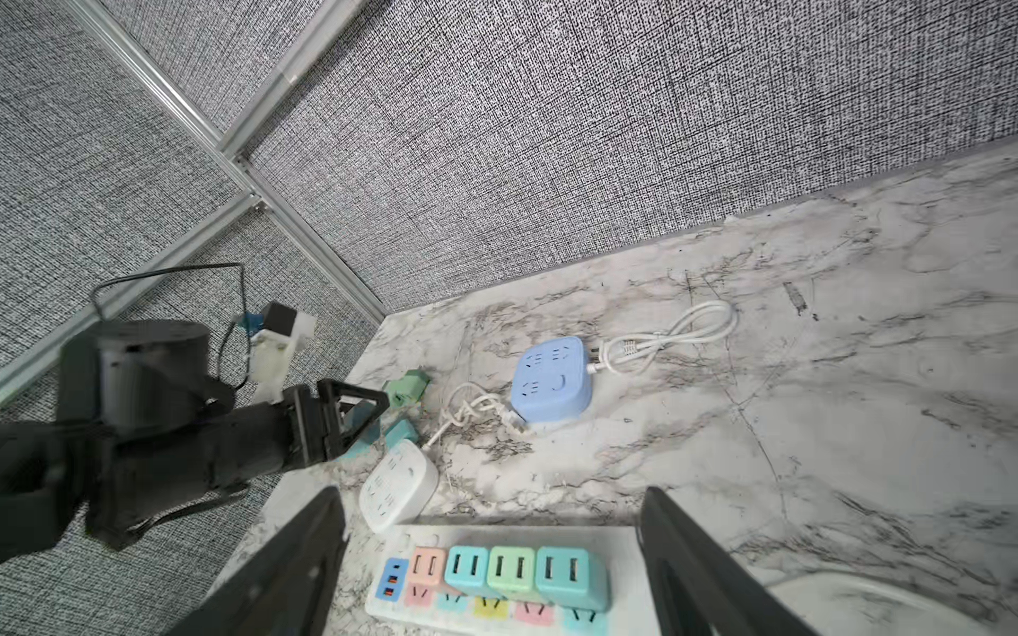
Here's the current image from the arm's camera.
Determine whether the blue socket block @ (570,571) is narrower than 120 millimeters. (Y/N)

Y

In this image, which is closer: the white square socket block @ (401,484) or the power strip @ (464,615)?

the power strip

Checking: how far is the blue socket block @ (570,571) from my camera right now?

24.8 centimeters

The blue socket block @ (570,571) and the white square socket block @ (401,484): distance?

28.3 centimeters

